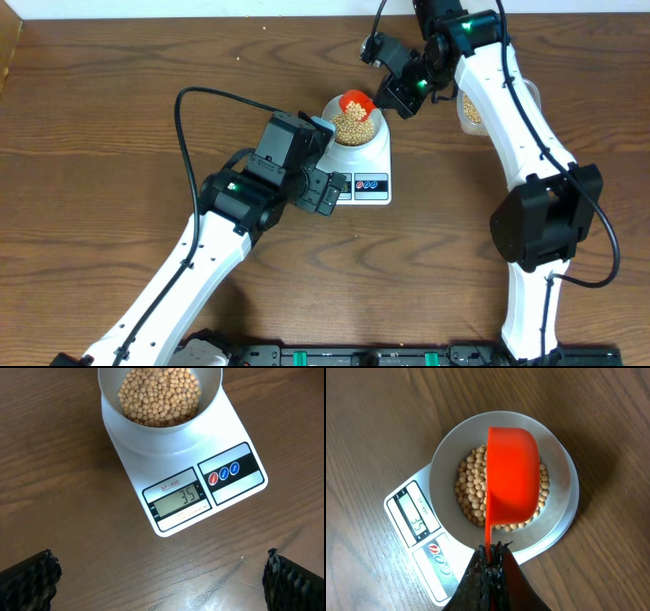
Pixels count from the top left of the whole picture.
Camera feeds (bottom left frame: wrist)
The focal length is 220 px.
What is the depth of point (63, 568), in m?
0.262
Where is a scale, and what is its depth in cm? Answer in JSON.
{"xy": [137, 469], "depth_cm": 25.6}
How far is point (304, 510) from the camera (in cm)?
27.5
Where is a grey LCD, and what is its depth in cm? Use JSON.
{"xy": [180, 496], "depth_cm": 25.8}
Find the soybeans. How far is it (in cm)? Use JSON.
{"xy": [160, 395], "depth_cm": 23.5}
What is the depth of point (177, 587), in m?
0.261
